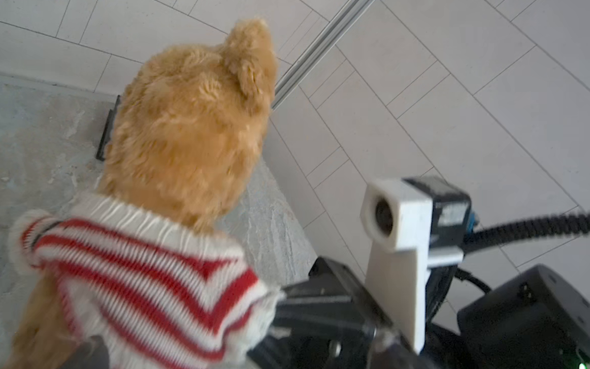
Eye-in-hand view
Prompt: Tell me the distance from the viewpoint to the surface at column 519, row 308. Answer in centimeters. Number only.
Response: 23.1

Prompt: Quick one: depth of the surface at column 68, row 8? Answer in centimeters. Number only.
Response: 46.0

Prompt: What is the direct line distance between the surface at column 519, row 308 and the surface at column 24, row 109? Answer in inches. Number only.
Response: 23.9

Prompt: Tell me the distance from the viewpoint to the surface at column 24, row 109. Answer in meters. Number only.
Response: 0.448

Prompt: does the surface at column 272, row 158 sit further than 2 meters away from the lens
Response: Nope

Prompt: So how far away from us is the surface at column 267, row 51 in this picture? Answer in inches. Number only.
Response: 6.5

